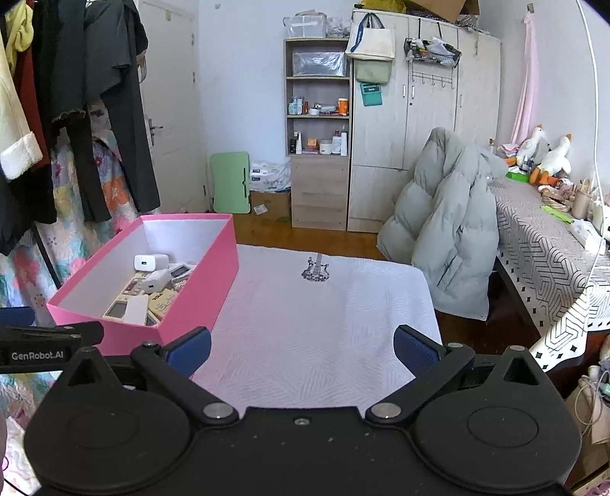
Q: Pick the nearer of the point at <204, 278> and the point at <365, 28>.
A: The point at <204, 278>.
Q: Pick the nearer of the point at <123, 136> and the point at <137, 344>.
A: The point at <137, 344>.
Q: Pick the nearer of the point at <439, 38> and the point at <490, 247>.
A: The point at <490, 247>.
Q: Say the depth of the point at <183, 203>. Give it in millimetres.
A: About 2260 mm.
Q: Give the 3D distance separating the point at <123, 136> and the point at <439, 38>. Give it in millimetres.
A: That's roughly 2043 mm.
